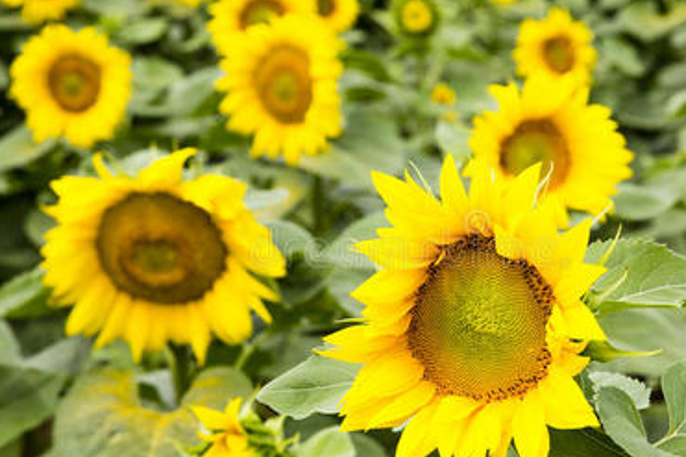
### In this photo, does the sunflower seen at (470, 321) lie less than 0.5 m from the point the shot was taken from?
no

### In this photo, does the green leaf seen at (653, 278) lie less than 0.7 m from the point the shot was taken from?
no

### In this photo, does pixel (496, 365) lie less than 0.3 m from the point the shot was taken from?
no

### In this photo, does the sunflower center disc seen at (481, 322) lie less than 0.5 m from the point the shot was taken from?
no

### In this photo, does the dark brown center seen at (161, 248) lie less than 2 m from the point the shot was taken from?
yes

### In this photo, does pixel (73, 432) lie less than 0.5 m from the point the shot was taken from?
no

